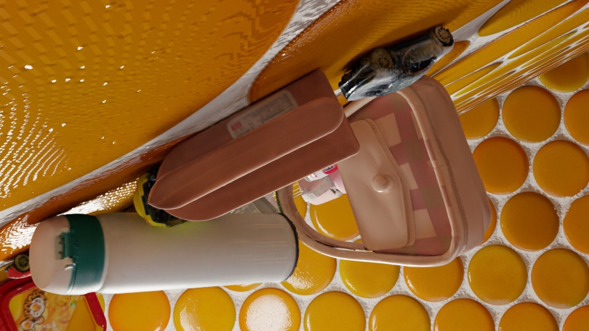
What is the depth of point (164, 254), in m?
0.47
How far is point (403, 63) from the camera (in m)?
0.45
